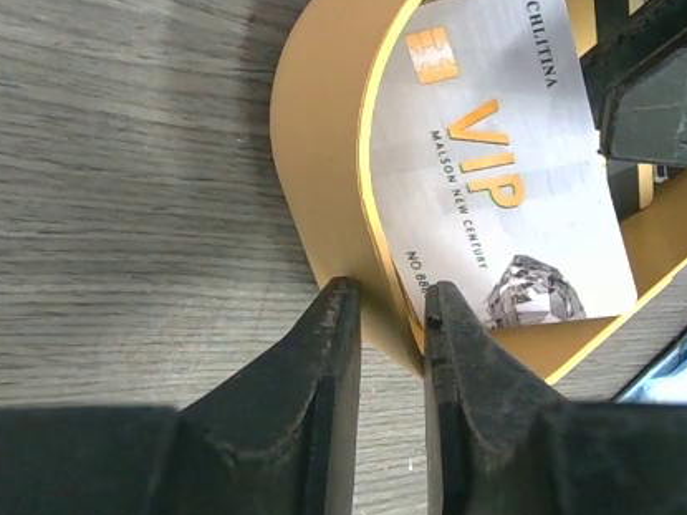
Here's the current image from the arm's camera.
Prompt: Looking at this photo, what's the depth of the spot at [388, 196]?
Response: 156 millimeters.

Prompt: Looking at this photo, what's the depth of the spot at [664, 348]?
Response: 277 millimeters.

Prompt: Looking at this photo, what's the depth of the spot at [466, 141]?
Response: 148 millimeters.

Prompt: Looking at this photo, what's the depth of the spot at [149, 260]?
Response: 152 millimeters.

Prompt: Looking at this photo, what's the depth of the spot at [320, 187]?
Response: 139 millimeters.

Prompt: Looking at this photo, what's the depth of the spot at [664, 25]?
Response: 132 millimeters.

